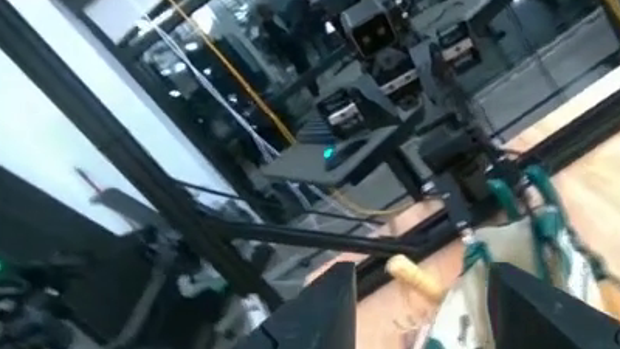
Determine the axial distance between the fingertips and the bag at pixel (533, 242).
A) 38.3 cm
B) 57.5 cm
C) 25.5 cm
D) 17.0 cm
C
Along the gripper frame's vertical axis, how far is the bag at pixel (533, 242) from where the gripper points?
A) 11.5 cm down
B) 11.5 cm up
A
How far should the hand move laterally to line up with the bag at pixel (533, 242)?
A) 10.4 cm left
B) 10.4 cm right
B
